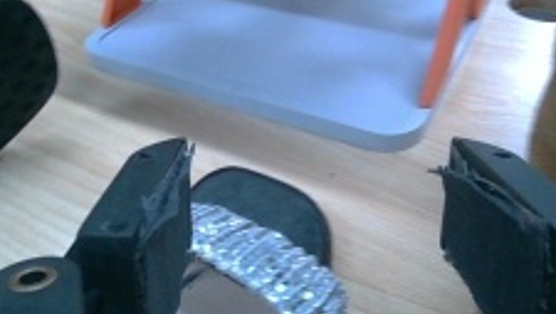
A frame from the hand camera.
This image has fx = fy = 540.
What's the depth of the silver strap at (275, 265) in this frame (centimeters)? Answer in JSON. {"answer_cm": 18.1}
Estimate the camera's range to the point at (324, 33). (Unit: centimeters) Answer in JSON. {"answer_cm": 36.7}
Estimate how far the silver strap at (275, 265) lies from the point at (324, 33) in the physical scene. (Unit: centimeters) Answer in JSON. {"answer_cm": 22.4}
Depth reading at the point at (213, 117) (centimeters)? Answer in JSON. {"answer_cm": 31.9}
